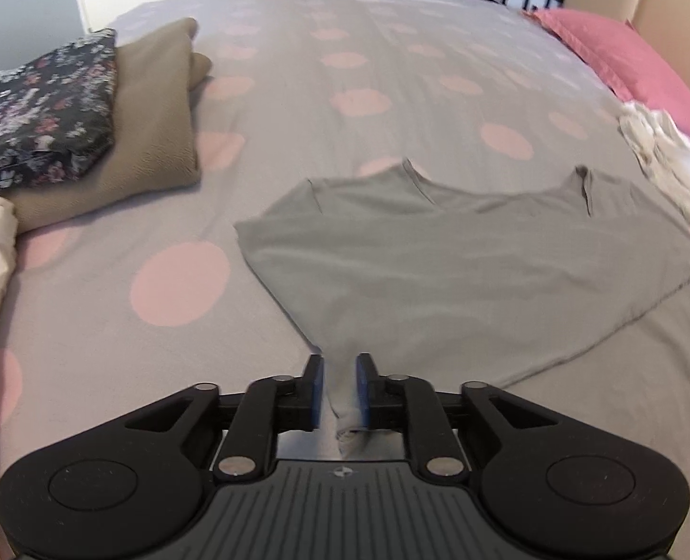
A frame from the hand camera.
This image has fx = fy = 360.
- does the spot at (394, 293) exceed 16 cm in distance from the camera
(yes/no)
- Yes.
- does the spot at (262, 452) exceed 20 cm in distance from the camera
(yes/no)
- No.
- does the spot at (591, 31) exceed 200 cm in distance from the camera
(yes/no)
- No.
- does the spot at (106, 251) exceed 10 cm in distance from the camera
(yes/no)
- Yes.
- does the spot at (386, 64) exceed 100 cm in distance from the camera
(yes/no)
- No.
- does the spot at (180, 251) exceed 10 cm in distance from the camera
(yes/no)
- Yes.
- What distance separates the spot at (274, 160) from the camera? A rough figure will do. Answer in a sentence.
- The spot at (274, 160) sits about 32 cm away.
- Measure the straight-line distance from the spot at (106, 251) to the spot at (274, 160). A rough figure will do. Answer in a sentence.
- It comes to 17 cm.
